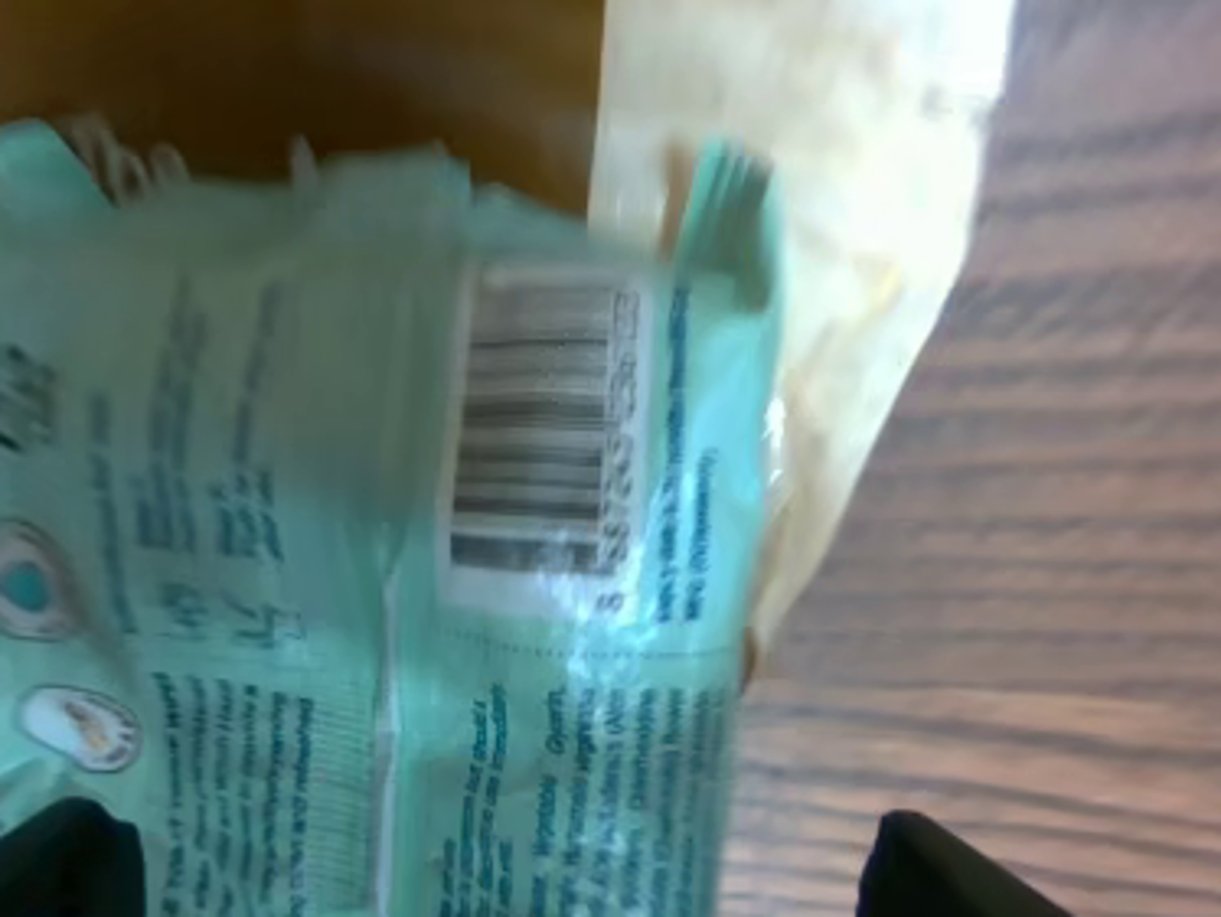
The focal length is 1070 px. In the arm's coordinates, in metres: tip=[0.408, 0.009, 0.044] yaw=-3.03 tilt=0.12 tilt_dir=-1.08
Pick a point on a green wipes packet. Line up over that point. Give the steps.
Green wipes packet: at (364, 416)
Going straight down, the gripper lands at: (479, 823)
Gap right in the picture ≈ -0.011 m
Gap up in the picture ≈ 0.037 m
Picture right, in the arm's axes = (cos(yaw), sin(yaw)) = (cos(-3.03), sin(-3.03)) = (-0.994, -0.111)
Picture up, in the arm's axes = (-sin(yaw), cos(yaw)) = (0.111, -0.994)
Move = gap right × picture right + gap up × picture up = -0.011 × (-0.994, -0.111) + 0.037 × (0.111, -0.994) = (0.015, -0.036) m
Goal = tip + move = (0.408, 0.009) + (0.015, -0.036) = (0.423, -0.027) m
Distance to move = √(0.015² + (-0.036)²) = 0.039 m
Lined up before moving (within 0.02 m)? 0.039 ≥ 0.02, so no
